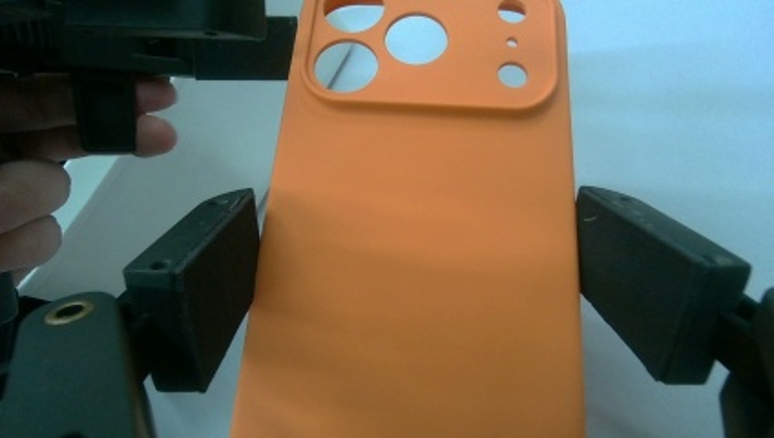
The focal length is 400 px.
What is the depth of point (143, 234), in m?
0.228
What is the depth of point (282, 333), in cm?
8.3
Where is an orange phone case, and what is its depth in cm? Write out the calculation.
Pixel: (411, 342)
Opposite edges: (267, 219), (574, 219)
Apparent size = 574 - 267 = 307 px
Actual size ≈ 6.7 cm
Depth = focal length * actual size / apparent size = 400 * 6.7 / 307 = 8.7 cm
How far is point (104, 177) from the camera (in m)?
0.210
